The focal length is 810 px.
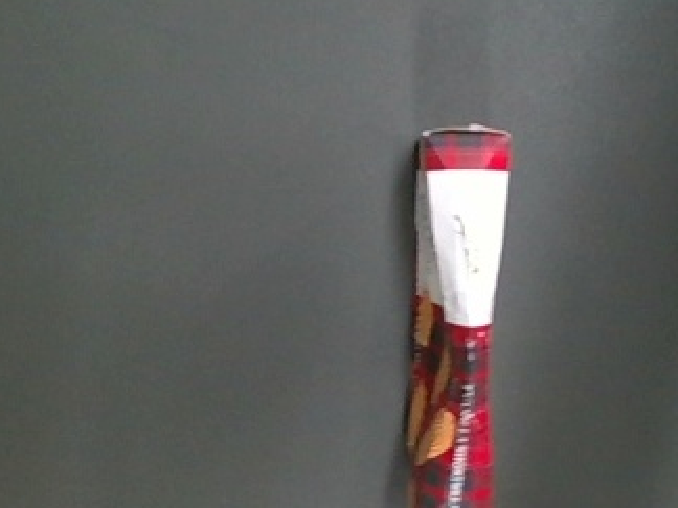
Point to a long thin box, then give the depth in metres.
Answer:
[455, 360], 0.385 metres

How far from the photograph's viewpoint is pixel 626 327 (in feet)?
1.570

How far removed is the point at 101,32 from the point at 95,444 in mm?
243

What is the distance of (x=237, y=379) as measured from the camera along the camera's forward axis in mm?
505

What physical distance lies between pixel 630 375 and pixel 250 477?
0.245 meters

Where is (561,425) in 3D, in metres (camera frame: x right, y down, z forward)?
(0.139, 0.107, 0.488)

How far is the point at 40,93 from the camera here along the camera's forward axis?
499 millimetres

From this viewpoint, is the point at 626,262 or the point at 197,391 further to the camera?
the point at 197,391

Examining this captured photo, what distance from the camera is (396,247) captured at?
1.603 feet

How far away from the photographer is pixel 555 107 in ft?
1.546

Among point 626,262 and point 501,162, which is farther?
point 626,262

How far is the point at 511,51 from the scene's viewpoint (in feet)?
1.544

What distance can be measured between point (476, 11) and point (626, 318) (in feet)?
0.669

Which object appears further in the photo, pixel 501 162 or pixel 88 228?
pixel 88 228

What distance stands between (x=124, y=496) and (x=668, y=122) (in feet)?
1.323

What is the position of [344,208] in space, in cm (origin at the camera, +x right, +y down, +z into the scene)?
(0.4, -2.7, 48.9)

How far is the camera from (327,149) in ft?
1.597

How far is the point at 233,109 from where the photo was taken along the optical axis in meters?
0.490
